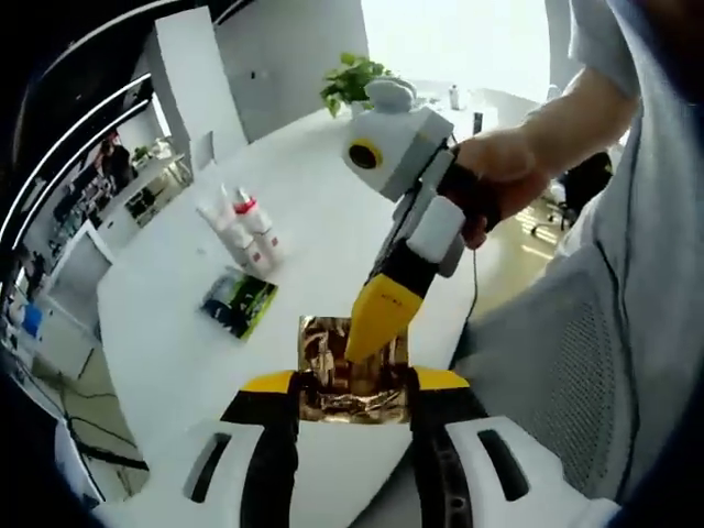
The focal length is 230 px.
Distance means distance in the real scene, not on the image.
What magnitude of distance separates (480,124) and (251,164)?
2.972 ft

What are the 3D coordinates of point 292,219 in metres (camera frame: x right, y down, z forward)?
(-0.148, -0.102, 0.518)

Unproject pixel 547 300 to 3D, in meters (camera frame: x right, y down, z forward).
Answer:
(0.185, 0.036, 0.168)

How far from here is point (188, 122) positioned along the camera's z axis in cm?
173.5

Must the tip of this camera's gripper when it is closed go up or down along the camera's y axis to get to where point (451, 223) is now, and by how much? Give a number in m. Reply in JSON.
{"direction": "up", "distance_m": 0.071}

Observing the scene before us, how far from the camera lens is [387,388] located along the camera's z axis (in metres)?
0.112

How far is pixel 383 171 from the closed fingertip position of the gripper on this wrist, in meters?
0.122

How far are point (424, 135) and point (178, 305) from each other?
0.531 m

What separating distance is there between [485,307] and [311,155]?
2.426 ft

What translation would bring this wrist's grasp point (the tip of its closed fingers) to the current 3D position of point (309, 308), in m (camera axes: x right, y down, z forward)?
(-0.071, 0.020, 0.234)

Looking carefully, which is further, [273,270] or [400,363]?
[273,270]

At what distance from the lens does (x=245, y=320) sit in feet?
1.150

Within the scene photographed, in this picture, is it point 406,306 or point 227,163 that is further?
point 227,163

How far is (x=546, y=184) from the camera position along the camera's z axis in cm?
12.7

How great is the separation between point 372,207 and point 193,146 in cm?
151.0

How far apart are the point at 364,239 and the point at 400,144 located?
311 mm

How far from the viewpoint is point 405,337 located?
124 millimetres

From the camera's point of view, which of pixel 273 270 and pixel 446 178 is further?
pixel 273 270

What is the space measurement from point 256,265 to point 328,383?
319 mm

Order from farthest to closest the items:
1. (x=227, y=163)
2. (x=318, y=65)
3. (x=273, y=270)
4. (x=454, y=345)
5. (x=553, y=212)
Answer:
(x=318, y=65) > (x=553, y=212) > (x=227, y=163) > (x=273, y=270) > (x=454, y=345)

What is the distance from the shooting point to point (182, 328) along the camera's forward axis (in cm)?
35.4

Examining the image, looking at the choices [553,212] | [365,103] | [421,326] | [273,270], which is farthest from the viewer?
[553,212]

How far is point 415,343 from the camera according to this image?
0.301m

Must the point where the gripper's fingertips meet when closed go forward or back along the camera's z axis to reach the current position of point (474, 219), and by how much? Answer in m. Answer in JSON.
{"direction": "forward", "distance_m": 0.026}

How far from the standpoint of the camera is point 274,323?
1.135ft

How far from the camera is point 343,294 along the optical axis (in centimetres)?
36.8

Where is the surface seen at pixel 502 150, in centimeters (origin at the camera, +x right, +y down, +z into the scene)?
(9.5, -7.4, 11.7)
